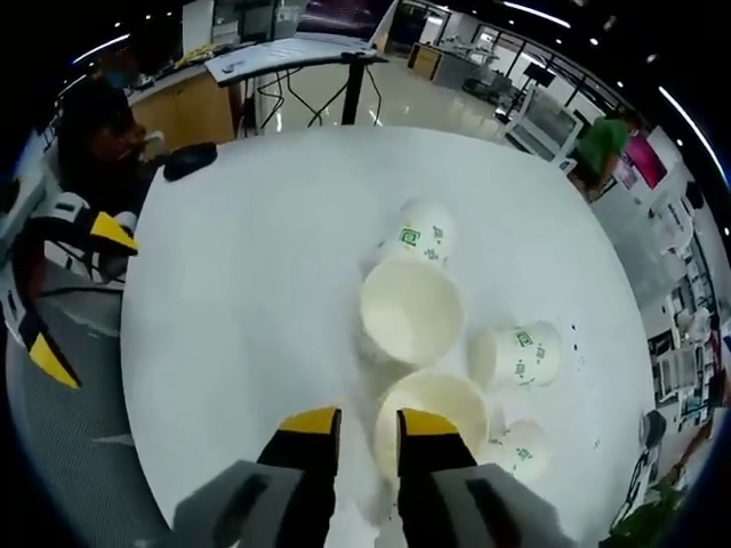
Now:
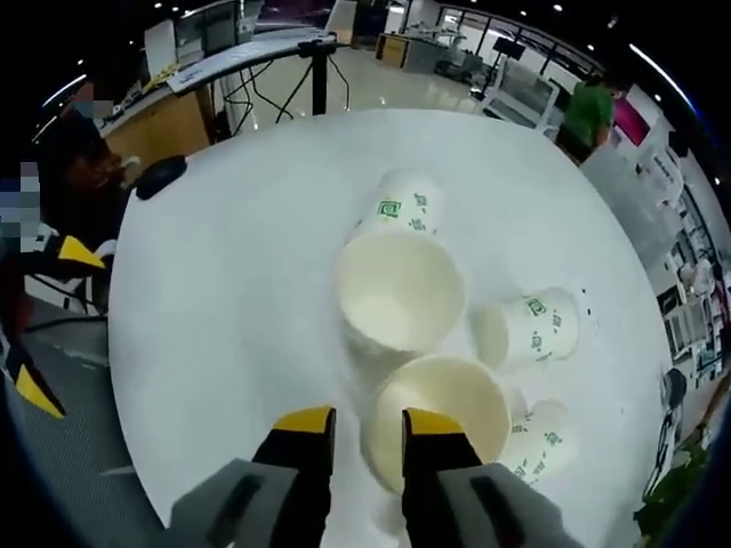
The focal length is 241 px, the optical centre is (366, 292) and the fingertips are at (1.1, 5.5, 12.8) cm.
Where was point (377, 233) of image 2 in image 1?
[397, 259]
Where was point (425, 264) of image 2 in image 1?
[435, 292]
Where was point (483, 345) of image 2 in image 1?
[474, 365]
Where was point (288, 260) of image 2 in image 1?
[308, 266]
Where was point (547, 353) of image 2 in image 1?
[529, 379]
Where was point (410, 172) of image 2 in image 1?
[430, 203]
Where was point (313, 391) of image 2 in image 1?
[318, 392]
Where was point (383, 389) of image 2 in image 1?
[386, 396]
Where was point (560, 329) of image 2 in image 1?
[543, 360]
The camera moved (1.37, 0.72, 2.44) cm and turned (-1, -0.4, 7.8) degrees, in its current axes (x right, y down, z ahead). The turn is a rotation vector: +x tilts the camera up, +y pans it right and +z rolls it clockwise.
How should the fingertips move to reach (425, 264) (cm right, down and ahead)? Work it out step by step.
In image 1: (435, 292)
Lens distortion: too large to triangulate
Estimated depth ≈ 13.4 cm
Right of the camera = (x − centre x) × depth / focal length = (425 − 366) × 13.4 / 241 = 3.3 cm
Down from the camera = (y − centre y) × depth / focal length = (264 − 292) × 13.4 / 241 = -1.6 cm
From the fingertips = (right, down, depth) − fingertips = (3.3, -1.6, 13.4) − (1.1, 5.5, 12.8) = (2.2, -7.1, 0.6) cm
Would the fingertips close on that exact spot? no
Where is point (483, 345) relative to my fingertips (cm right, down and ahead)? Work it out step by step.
In image 1: (474, 365)
Lens distortion: small
Without the rotation = (474, 365) rotated by (1, 0.4, -7.8) degrees = (484, 345)
Parallax in x = 484 − 483 = 1 px, too small to triangulate
Estimated depth ≈ 19.2 cm
Right of the camera ≈ 10.4 cm
Down from the camera ≈ 4.7 cm
From the fingertips = (right, down, depth) − fingertips = (10.4, 4.7, 19.2) − (1.1, 5.5, 12.8) = (9.3, -0.8, 6.4) cm
Would the fingertips close on that exact spot? no
